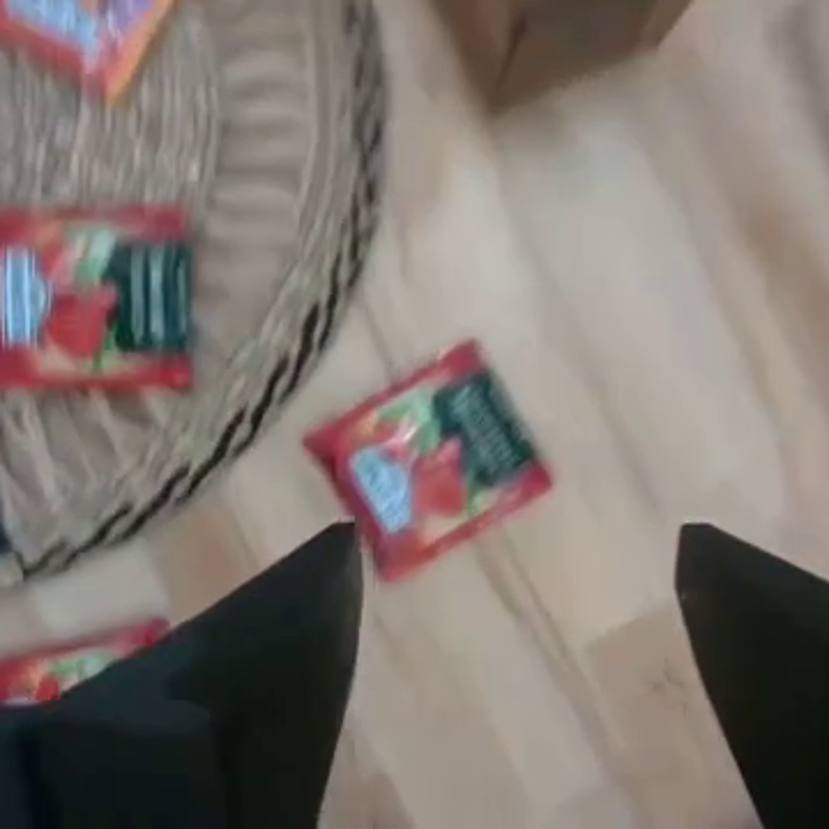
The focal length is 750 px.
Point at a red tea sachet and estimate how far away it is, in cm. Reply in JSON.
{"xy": [429, 459], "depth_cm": 28.4}
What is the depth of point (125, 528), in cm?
27.0
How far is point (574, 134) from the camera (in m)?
0.29
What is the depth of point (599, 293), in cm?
29.0
